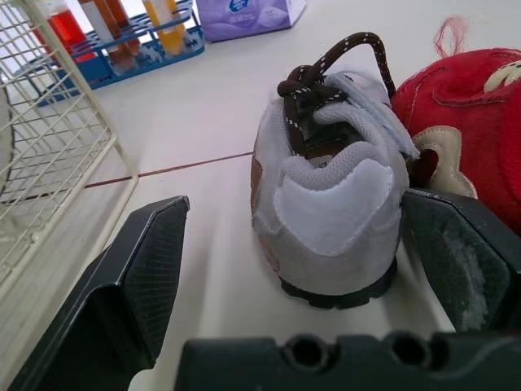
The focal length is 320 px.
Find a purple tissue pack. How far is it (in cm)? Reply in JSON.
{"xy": [226, 19], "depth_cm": 36.9}
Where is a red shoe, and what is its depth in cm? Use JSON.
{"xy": [458, 107], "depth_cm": 10.5}
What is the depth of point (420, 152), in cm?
11.2
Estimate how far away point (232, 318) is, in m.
0.115
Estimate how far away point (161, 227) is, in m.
0.081
